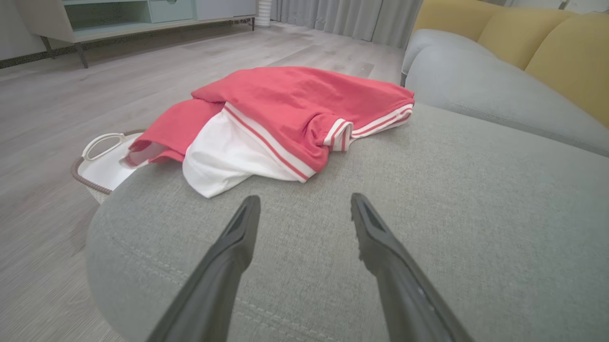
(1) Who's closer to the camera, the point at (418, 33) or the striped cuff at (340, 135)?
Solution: The striped cuff at (340, 135) sits closer.
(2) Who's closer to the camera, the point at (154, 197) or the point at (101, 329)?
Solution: The point at (154, 197) sits closer.
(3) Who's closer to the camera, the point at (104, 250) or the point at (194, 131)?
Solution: The point at (104, 250) sits closer.
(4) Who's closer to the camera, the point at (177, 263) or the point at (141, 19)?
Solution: The point at (177, 263) sits closer.
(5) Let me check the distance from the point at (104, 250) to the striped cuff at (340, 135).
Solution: That's roughly 0.24 m.
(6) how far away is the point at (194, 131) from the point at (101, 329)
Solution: They're about 0.47 m apart.
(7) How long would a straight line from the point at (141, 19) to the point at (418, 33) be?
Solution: Close to 2.27 m.
